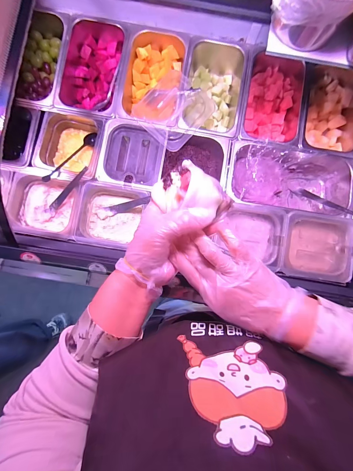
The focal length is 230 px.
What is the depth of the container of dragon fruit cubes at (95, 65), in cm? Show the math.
Opposite edges: (102, 21), (82, 110)
True span ≈ 25.1 cm
Span in the image = sqrt((102 - 82)^2 + (110 - 21)^2) = 91 px
Distance from the camera = focal length * true span / span in the image = 230 * 25.1 / 91 = 63.4 cm
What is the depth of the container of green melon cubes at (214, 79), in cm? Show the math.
Opposite edges: (221, 42), (209, 132)
True span ≈ 25.3 cm
Span in the image = sqrt((221 - 209)^2 + (132 - 42)^2) = 91 px
Distance from the camera = focal length * true span / span in the image = 230 * 25.3 / 91 = 63.9 cm
